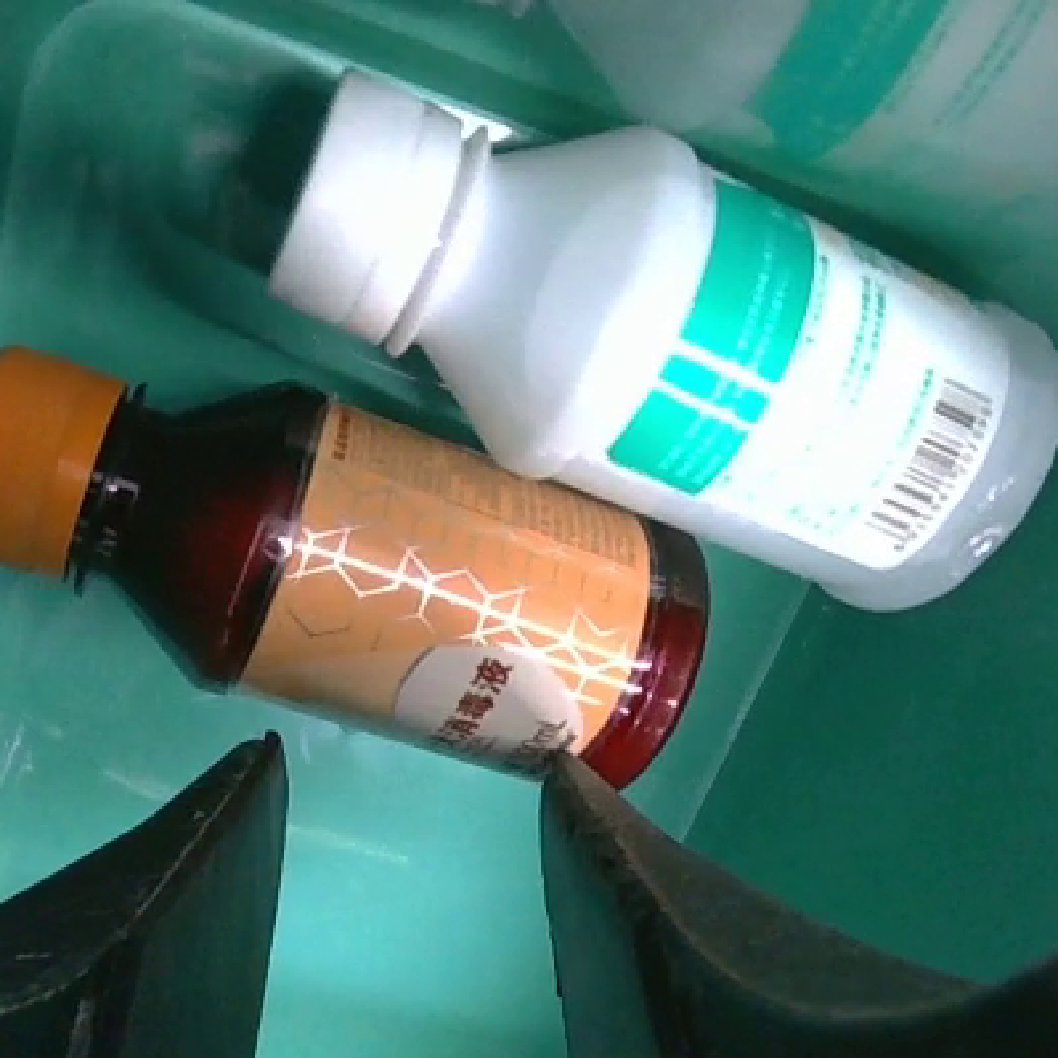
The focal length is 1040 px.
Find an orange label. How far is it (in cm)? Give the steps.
Pixel: (460, 603)
Edge pixels: (293, 546), (637, 656)
Size in pixels = √((637 - 293)² + (656 - 546)²) = 361 px
Real size ≈ 4.8 cm
Depth = focal length · real size / size in pixels = 1040 · 4.8 / 361 = 13.8 cm
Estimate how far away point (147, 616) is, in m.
0.135
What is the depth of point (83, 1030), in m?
0.065
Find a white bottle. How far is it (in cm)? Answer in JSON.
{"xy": [661, 343], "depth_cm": 11.9}
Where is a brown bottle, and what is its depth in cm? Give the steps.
Pixel: (338, 563)
Edge pixels: (281, 697), (374, 418)
Size in pixels = √((374 - 281)² + (697 - 418)²) = 294 px
Real size ≈ 3.8 cm
Depth = focal length · real size / size in pixels = 1040 · 3.8 / 294 = 13.4 cm
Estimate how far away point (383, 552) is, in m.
0.130
